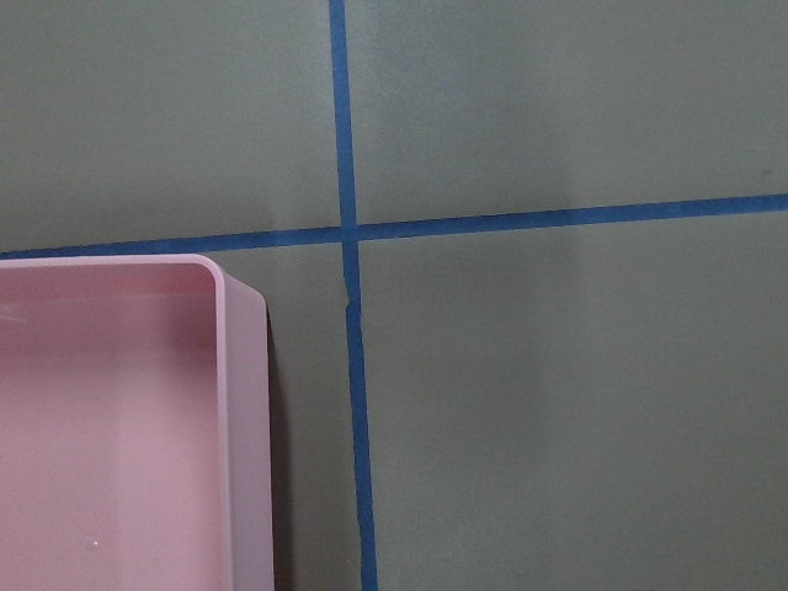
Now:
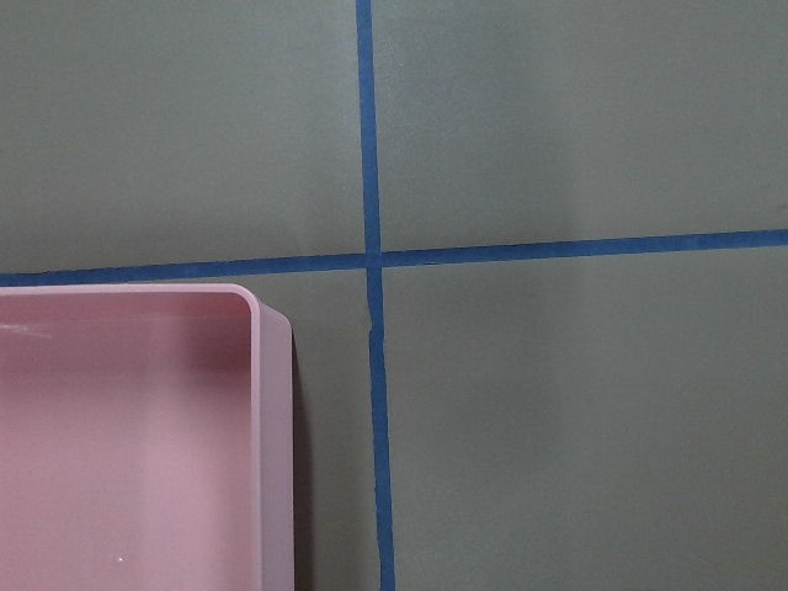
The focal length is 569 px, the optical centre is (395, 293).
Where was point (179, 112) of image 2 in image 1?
[145, 84]
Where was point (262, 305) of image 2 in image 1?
[228, 277]
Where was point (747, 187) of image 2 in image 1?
[735, 151]
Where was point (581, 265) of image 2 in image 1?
[564, 235]
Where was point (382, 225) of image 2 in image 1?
[358, 198]
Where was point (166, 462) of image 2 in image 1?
[139, 446]
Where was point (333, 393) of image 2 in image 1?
[310, 372]
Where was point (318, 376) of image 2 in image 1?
[294, 354]
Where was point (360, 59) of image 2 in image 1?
[332, 26]
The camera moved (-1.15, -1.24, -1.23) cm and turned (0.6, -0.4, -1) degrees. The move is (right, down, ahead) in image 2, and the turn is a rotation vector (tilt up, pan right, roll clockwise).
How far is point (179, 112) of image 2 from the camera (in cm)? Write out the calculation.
Match in image 1: (145, 84)
Lens distortion: small
Without the rotation = (145, 84) rotated by (-0.6, 0.4, 1) degrees = (154, 87)
Parallax in x = 154 - 179 = -25 px
Pixels from centre = 154 - 395 = -241 px
Depth = (focal length × move right - pixels from centre × move ahead) / parallax = (569 × (-1.15) - (-241) × (-1.23)) / (-25) = (-654.35 - 296.43) / (-25) = -950.78 / (-25) = 38.0 cm
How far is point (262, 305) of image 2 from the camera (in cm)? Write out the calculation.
Match in image 1: (228, 277)
Lens distortion: small
Without the rotation = (228, 277) rotated by (-0.6, 0.4, 1) degrees = (233, 280)
Parallax in x = 233 - 262 = -29 px
Pixels from centre = 233 - 395 = -162 px
Depth = (focal length × move right - pixels from centre × move ahead) / parallax = (569 × (-1.15) - (-162) × (-1.23)) / (-29) = (-654.35 - 199.26) / (-29) = -853.61 / (-29) = 29.4 cm
